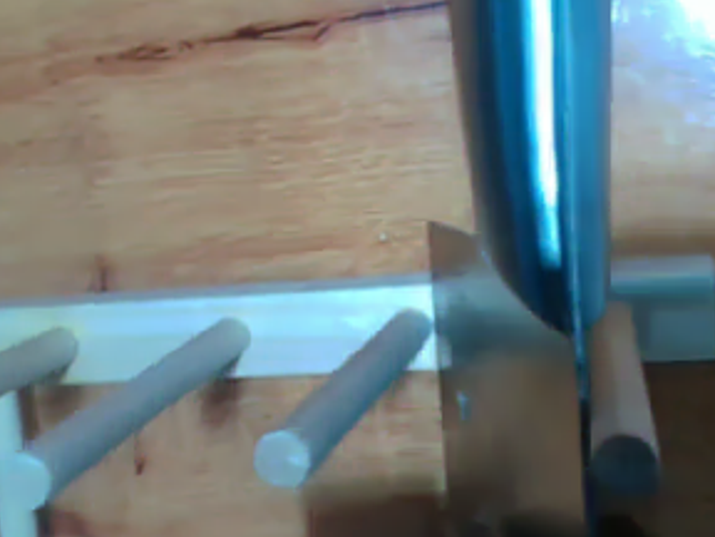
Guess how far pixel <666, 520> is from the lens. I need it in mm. roughly 261 millimetres
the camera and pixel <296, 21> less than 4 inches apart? no
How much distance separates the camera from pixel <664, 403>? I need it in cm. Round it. roughly 26 centimetres
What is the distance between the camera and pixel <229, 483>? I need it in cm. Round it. roughly 29 centimetres
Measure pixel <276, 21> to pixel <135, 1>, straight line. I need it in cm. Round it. roughly 4 centimetres
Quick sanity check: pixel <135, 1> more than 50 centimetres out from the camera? no
